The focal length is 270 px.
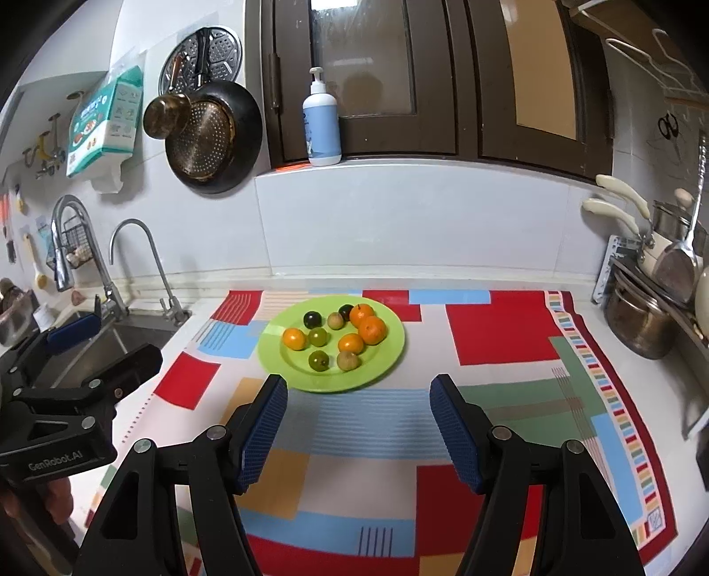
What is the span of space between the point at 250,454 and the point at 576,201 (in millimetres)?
594

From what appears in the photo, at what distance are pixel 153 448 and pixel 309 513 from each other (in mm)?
209

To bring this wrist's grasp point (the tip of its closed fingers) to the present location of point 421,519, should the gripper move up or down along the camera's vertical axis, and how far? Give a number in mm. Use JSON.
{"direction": "down", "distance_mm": 161}

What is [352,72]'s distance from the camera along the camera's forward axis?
1.247 feet

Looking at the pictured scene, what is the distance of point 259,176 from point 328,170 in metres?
0.13

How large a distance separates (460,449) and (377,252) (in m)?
0.44

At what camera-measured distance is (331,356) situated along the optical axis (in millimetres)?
385

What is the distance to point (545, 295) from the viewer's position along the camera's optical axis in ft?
1.48

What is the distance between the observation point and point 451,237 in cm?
45.6

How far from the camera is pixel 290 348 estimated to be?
39.0 cm

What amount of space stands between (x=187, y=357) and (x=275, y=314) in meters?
0.18

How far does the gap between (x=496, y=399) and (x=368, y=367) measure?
0.17 meters

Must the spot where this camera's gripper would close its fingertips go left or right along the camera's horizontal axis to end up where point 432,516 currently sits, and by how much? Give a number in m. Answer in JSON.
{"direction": "right", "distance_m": 0.067}

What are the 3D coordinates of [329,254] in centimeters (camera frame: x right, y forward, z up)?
(-5.5, 50.3, 9.3)

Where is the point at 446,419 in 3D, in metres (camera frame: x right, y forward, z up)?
(0.033, 0.092, -0.043)

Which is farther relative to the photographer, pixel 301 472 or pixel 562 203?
pixel 562 203

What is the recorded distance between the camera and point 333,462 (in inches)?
9.81

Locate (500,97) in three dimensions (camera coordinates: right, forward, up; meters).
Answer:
(0.264, 0.347, 0.387)

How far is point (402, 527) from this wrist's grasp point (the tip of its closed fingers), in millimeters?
178

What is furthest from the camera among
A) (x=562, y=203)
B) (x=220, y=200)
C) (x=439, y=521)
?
(x=220, y=200)

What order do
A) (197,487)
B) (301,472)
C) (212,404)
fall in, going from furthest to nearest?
(212,404), (301,472), (197,487)

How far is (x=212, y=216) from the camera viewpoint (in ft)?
1.57

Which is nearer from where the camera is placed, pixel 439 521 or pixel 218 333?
pixel 439 521

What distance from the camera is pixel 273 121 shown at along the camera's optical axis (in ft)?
1.40

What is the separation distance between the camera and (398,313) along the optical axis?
46.7 cm

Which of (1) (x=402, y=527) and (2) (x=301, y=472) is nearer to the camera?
(1) (x=402, y=527)

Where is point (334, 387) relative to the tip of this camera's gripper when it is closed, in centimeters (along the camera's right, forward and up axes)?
(-3.0, 18.9, -6.3)
